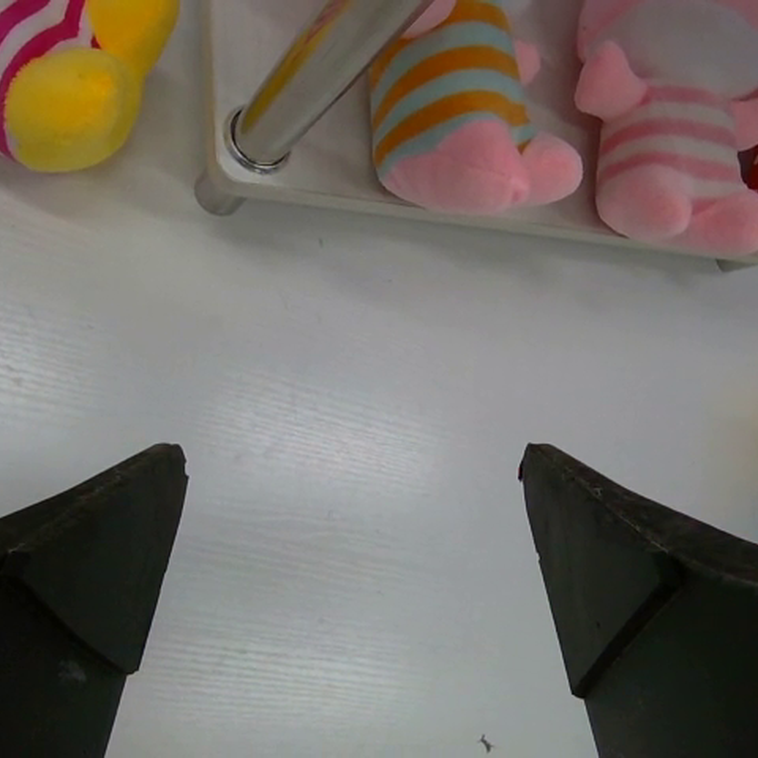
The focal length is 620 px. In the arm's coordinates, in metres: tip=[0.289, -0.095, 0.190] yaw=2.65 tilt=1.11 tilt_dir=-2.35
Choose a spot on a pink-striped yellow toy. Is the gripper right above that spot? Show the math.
Pink-striped yellow toy: pixel (18, 71)
Spot straight below the gripper: (182, 465)
Offset right in the picture ≈ -0.081 m
Offset up in the picture ≈ 0.138 m
Picture right, in the arm's axes = (cos(yaw), sin(yaw)) = (cos(2.65), sin(2.65)) = (-0.882, 0.472)
Picture up, in the arm's axes = (-sin(yaw), cos(yaw)) = (-0.472, -0.882)
Move = offset right × picture right + offset up × picture up = -0.081 × (-0.882, 0.472) + 0.138 × (-0.472, -0.882) = (0.006, -0.160) m
Target = tip + move = (0.289, -0.095) + (0.006, -0.160) = (0.295, -0.255) m
Distance to move = √(0.006² + (-0.160)²) = 0.160 m
Lined up (within 0.02 m)? 0.160 ≥ 0.02, so no
